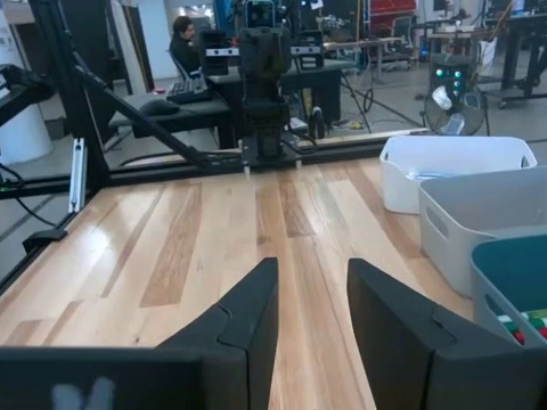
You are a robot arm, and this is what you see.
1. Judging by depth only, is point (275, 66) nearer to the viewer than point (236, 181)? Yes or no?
Yes.
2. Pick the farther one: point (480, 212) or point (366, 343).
Point (480, 212).
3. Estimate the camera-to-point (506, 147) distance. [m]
0.545 meters.
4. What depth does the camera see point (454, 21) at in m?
3.565 meters.
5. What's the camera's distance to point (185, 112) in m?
1.101 meters.
